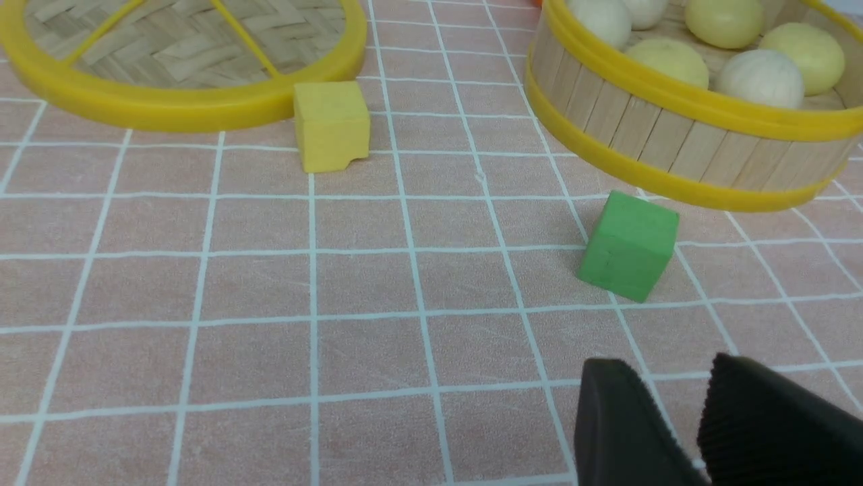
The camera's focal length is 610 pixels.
The green cube measures 39 mm across.
